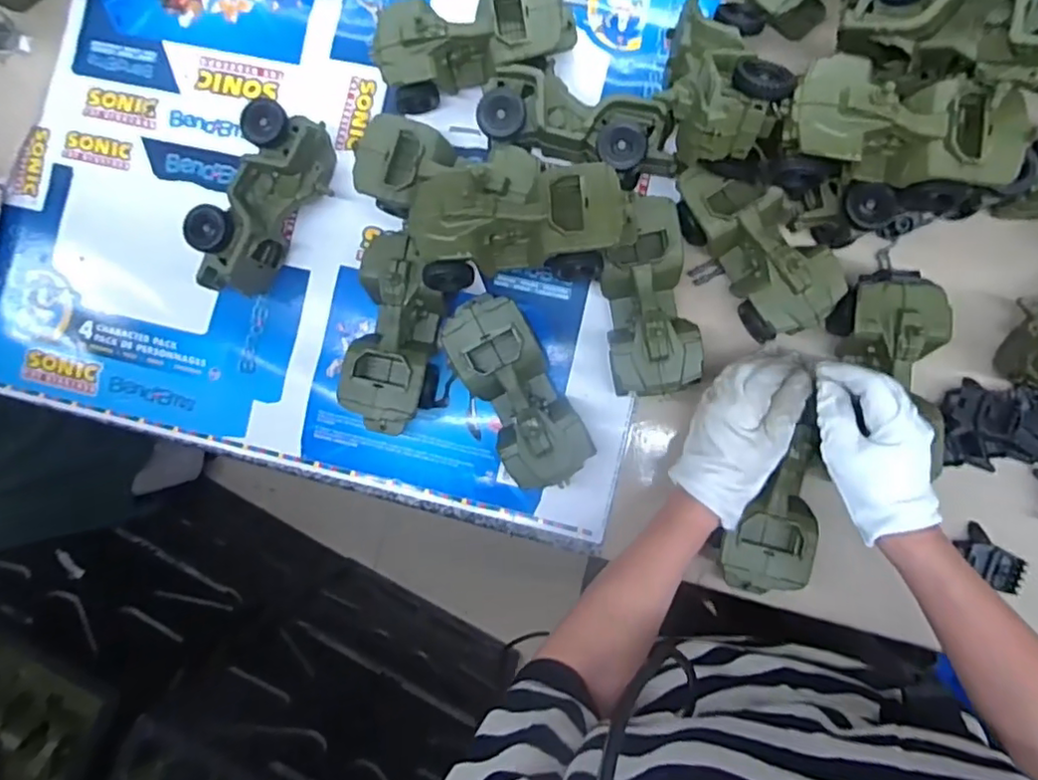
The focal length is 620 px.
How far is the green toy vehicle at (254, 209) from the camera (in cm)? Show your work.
Endpoints: (301, 115), (207, 289)
Physical size ≈ 19.7 cm
Apparent size = √((301 - 207)² + (289 - 115)²) = 198 px
Distance = focal length · physical size / apparent size = 620 · 19.7 / 198 = 61.7 cm
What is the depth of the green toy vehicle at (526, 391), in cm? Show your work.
Endpoints: (466, 302), (566, 482)
Physical size ≈ 19.6 cm
Apparent size = √((566 - 466)² + (482 - 302)²) = 206 px
Distance = focal length · physical size / apparent size = 620 · 19.6 / 206 = 59.0 cm
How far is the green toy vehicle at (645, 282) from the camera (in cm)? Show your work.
Endpoints: (636, 192), (661, 394)
Physical size ≈ 19.0 cm
Apparent size = √((661 - 636)² + (394 - 192)²) = 204 px
Distance = focal length · physical size / apparent size = 620 · 19.0 / 204 = 57.7 cm
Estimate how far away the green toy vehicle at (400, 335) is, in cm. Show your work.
Endpoints: (404, 231), (367, 428)
Physical size ≈ 19.5 cm
Apparent size = √((404 - 367)² + (428 - 231)²) = 200 px
Distance = focal length · physical size / apparent size = 620 · 19.5 / 200 = 60.5 cm
